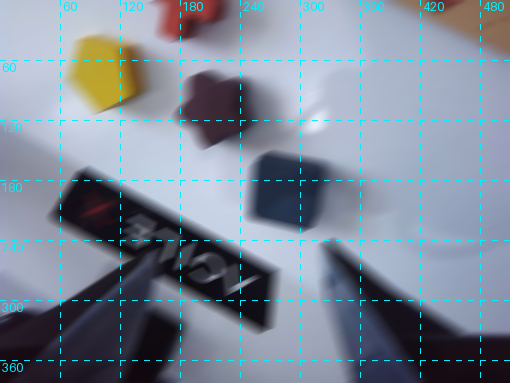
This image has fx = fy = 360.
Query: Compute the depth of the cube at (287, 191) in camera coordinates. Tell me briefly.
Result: 6.4 inches, roughly.
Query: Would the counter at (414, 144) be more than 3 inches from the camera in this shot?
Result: yep
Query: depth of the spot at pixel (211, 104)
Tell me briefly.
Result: 6.2 inches from the camera.
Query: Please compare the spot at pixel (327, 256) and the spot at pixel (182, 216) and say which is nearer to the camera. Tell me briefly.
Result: the spot at pixel (327, 256)
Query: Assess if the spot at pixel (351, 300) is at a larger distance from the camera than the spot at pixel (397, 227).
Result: nope
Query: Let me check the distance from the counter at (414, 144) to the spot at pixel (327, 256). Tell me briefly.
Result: About 2.6 inches.
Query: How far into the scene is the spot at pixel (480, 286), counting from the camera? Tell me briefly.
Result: That's 6.7 inches.
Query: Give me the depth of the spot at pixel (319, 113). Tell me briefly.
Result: Approximately 6.2 inches.
